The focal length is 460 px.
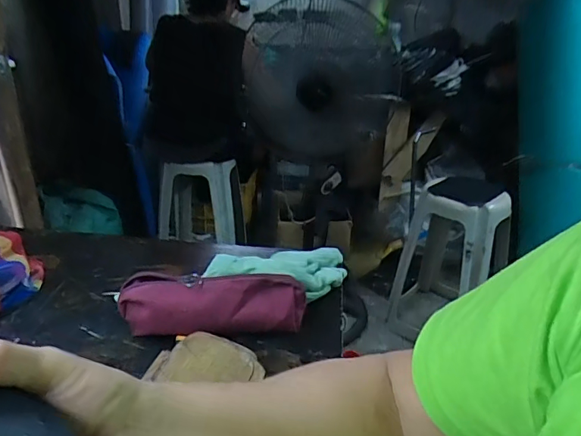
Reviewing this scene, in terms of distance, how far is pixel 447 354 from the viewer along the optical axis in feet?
0.96

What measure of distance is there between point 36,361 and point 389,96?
174.2 cm

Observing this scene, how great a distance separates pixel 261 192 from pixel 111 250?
1593 mm

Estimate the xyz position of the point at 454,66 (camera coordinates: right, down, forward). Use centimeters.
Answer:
(56.2, -51.9, 156.6)

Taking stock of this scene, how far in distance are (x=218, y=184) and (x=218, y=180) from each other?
23 millimetres

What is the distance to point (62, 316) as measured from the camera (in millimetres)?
608

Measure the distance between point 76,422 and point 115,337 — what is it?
36.2 centimetres

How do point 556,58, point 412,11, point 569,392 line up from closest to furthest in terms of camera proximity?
point 569,392, point 412,11, point 556,58

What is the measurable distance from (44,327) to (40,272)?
11.8 centimetres

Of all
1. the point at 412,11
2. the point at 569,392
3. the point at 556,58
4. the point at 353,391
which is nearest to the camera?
the point at 569,392

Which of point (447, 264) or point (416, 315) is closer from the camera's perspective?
point (416, 315)

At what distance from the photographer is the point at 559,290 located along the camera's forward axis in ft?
0.71

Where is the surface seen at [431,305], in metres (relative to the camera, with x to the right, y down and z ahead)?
(0.541, 0.337, 1.755)

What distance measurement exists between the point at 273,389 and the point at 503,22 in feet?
5.58

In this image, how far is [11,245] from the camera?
2.140 feet

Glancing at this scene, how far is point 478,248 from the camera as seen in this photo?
1356mm

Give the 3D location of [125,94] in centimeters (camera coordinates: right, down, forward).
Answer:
(-84.6, -63.5, 234.8)

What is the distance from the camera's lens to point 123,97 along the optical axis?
2.37 metres

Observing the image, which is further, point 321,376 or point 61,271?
point 61,271

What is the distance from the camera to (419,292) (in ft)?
5.91

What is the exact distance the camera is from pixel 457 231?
183.0 centimetres

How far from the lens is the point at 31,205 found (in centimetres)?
141.7

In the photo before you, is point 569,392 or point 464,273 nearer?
point 569,392
